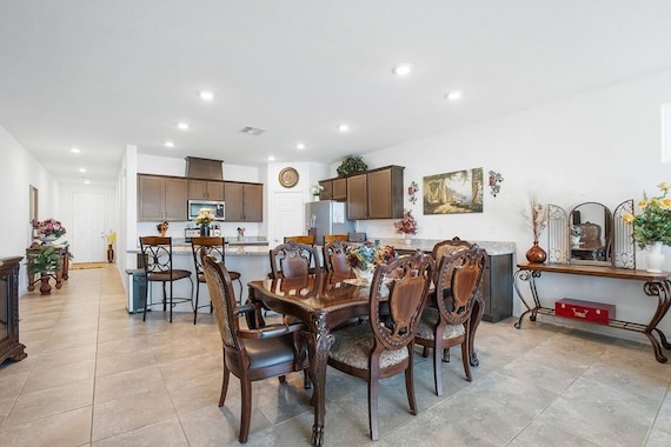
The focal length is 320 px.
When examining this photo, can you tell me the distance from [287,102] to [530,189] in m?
3.14

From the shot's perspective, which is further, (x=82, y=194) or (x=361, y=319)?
(x=82, y=194)

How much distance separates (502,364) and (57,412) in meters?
3.26

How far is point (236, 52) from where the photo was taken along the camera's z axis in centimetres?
259

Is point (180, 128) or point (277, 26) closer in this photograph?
point (277, 26)

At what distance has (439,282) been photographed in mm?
2195

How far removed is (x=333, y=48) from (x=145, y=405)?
9.59ft

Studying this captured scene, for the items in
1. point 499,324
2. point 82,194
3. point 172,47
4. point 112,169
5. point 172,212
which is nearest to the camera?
point 172,47

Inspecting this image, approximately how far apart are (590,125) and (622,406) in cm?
285

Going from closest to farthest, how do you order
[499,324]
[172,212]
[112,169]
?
[499,324] → [172,212] → [112,169]

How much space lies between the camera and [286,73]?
300 centimetres

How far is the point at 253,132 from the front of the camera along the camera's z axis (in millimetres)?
4812

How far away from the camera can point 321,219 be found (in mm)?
6245

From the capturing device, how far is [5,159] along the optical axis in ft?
14.1

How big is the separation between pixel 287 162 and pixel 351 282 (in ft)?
16.3

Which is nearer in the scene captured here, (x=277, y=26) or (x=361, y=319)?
(x=277, y=26)

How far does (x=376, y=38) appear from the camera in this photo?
247cm

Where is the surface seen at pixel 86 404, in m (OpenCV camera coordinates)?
(-1.64, 1.19, 2.02)

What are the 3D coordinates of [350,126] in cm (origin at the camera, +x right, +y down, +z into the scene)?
(20, -139, 465)

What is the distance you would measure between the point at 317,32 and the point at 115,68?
1855mm

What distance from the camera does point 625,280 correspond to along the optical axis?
3.47 metres

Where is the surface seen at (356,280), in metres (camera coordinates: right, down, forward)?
(0.16, 0.46, 2.57)

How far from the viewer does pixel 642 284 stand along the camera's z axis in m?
3.37
